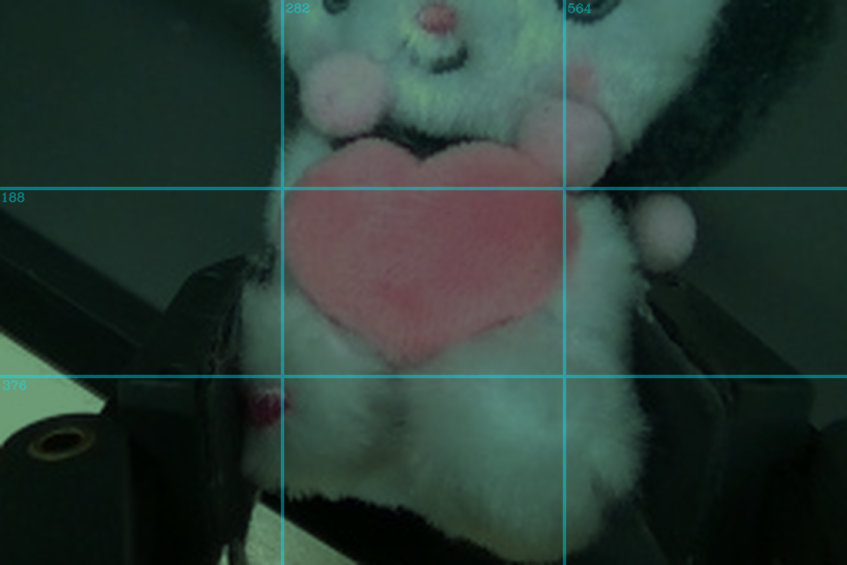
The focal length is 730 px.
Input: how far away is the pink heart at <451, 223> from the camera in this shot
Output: ~0.076 meters
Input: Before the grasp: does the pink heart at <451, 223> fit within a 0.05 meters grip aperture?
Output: yes
